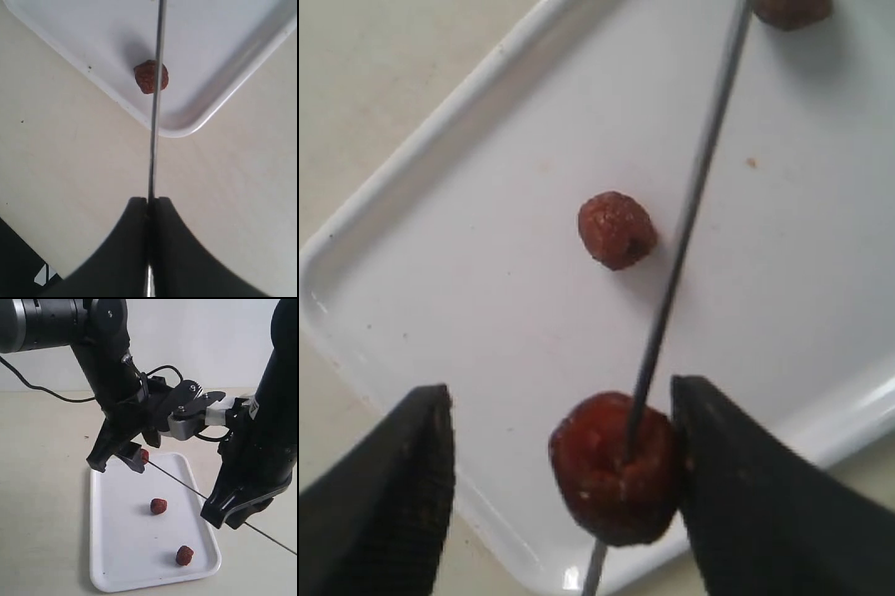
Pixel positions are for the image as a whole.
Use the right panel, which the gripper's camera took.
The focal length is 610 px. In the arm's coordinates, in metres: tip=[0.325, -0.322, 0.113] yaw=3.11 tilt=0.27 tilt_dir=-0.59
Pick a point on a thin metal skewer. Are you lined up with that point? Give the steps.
Thin metal skewer: at (684, 234)
Spot straight below the gripper: (558, 432)
Gap right in the picture ≈ 0.020 m
Gap up in the picture ≈ 0.020 m
Picture right, in the arm's axes = (cos(yaw), sin(yaw)) = (cos(3.11), sin(3.11)) = (-1.000, 0.032)
Picture up, in the arm's axes = (-sin(yaw), cos(yaw)) = (-0.032, -1.000)
Move = gap right · picture right + gap up · picture up = 0.020 · (-1.000, 0.032) + 0.020 · (-0.032, -1.000) = (-0.021, -0.019) m
Target = tip + move = (0.325, -0.322) + (-0.021, -0.019) = (0.304, -0.341) m
Distance to move = √((-0.021)² + (-0.019)²) = 0.028 m
Lined up (within 0.02 m)? 0.028 ≥ 0.02, so no
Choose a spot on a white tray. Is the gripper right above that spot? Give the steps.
White tray: at (466, 283)
Spot straight below the gripper: (558, 432)
Gap right in the picture ≈ -0.065 m
Gap up in the picture ≈ -0.003 m
Picture right, in the arm's axes = (cos(yaw), sin(yaw)) = (cos(3.11), sin(3.11)) = (-1.000, 0.032)
Picture up, in the arm's axes = (-sin(yaw), cos(yaw)) = (-0.032, -1.000)
Move = gap right · picture right + gap up · picture up = -0.065 · (-1.000, 0.032) + (-0.003) · (-0.032, -1.000) = (0.065, 0.001) m
Target = tip + move = (0.325, -0.322) + (0.065, 0.001) = (0.390, -0.321) m
Distance to move = √(0.065² + 0.001²) = 0.065 m
Lined up (within 0.02 m)? 0.065 ≥ 0.02, so no
